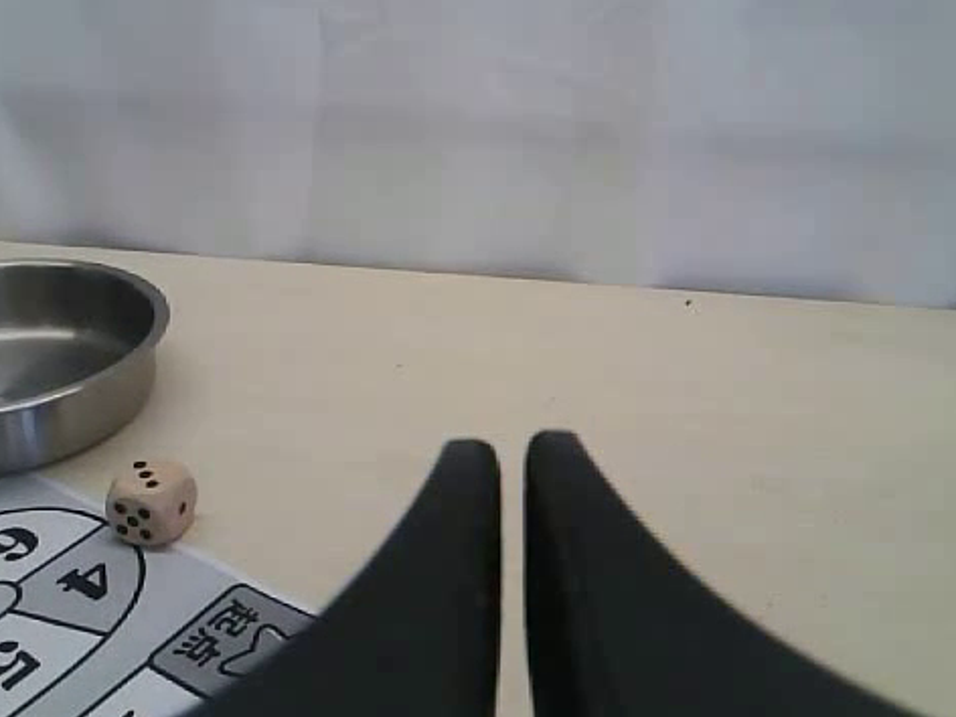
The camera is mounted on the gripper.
Can you estimate how wide the die actually is? -> roughly 3.7 cm
